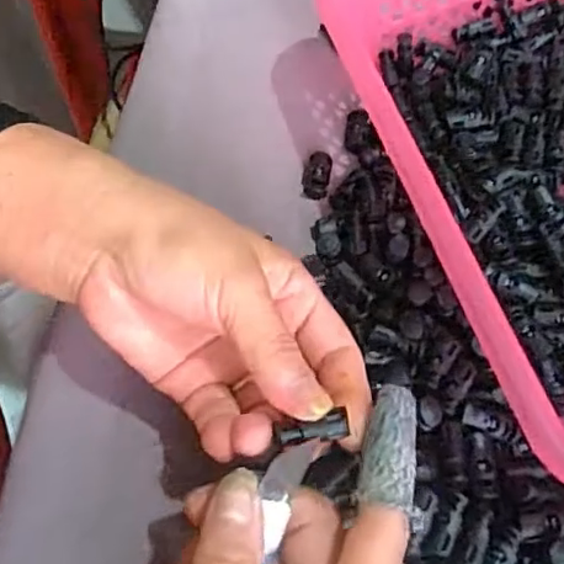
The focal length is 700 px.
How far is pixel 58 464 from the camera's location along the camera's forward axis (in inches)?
12.96

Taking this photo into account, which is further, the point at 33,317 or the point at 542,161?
the point at 33,317

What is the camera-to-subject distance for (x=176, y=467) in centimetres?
33.5

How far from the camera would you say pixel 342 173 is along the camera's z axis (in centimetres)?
40.6

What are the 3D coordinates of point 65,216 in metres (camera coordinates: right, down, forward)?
(-0.084, -0.026, 0.273)

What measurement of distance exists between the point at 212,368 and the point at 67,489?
90mm

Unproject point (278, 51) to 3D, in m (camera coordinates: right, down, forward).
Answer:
(-0.002, -0.153, 0.449)

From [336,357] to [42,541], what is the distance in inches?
5.80

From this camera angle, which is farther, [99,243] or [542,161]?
[542,161]

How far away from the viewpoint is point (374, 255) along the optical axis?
0.362 m

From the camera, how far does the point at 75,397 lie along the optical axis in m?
0.342

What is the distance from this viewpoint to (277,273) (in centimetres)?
29.0

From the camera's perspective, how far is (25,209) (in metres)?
0.277

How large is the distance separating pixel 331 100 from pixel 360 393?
217mm

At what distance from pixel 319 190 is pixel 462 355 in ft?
0.395

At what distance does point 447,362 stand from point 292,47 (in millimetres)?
234

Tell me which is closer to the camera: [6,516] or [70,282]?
[70,282]

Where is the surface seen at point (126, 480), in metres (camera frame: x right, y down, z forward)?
(-0.069, 0.087, 0.328)

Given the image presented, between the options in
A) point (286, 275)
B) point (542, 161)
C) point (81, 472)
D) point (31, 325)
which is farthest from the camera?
point (31, 325)

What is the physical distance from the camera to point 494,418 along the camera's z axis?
329 millimetres

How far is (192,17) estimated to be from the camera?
0.460 m

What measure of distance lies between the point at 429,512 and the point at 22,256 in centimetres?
19.7

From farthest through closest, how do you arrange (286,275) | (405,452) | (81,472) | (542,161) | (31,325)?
1. (31,325)
2. (542,161)
3. (81,472)
4. (286,275)
5. (405,452)
